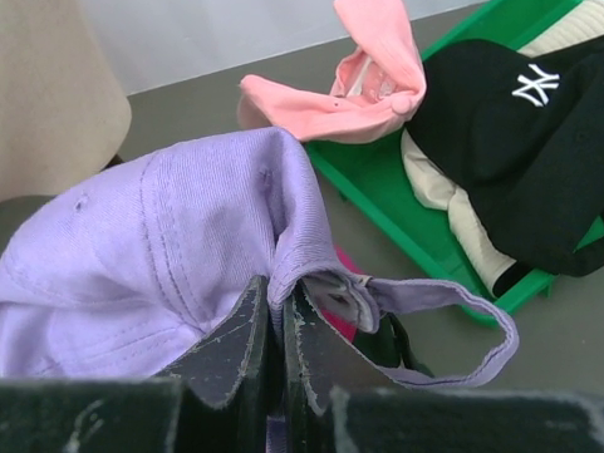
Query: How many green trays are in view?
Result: One green tray.
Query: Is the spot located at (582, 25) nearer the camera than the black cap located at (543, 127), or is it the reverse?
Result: The black cap
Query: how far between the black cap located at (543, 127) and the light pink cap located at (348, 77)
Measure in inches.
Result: 8.5 inches
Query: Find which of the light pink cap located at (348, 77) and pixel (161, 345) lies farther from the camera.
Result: The light pink cap located at (348, 77)
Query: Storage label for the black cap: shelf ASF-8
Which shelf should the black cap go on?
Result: The black cap should go on shelf ASF-8.
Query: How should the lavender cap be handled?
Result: Grip the soft fabric gently so it does not get stretched or torn.
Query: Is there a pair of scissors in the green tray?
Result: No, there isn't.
